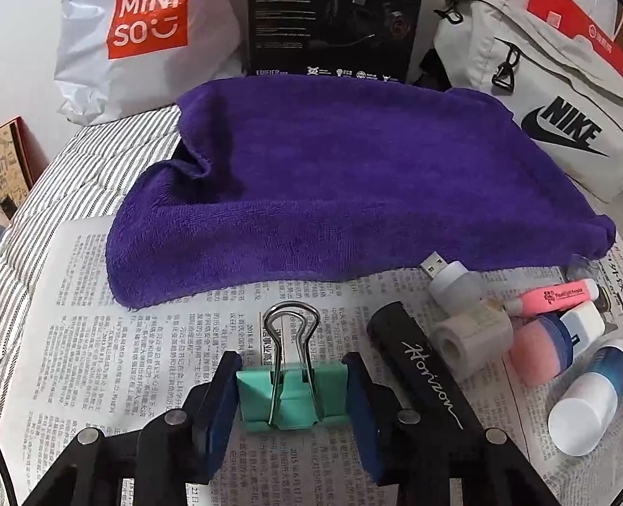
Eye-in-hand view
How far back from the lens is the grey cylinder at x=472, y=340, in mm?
The grey cylinder at x=472, y=340 sits about 107 millimetres away.

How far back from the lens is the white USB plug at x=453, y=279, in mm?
The white USB plug at x=453, y=279 sits about 135 millimetres away.

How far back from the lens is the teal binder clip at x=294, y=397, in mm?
The teal binder clip at x=294, y=397 sits about 100 millimetres away.

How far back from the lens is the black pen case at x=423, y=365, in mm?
The black pen case at x=423, y=365 sits about 114 millimetres away.

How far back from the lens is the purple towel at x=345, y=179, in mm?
The purple towel at x=345, y=179 sits about 202 millimetres away.

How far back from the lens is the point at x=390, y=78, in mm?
The point at x=390, y=78 sits about 351 millimetres away.

